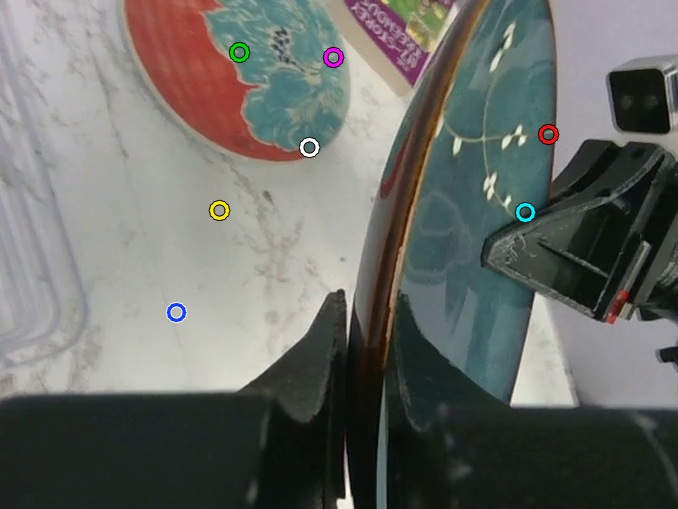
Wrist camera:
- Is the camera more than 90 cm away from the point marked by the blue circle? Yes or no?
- No.
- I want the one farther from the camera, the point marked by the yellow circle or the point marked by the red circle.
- The point marked by the yellow circle.
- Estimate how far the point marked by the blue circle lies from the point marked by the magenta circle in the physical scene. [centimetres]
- 29.2 cm.
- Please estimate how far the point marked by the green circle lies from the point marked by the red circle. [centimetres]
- 30.3 cm.
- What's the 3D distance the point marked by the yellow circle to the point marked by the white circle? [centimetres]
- 10.1 cm.
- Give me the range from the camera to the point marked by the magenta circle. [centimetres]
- 49.7 cm.
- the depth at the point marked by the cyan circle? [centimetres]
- 25.6 cm.
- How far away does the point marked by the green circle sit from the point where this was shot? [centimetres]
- 44.3 cm.
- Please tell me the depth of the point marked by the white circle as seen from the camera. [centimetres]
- 45.4 cm.
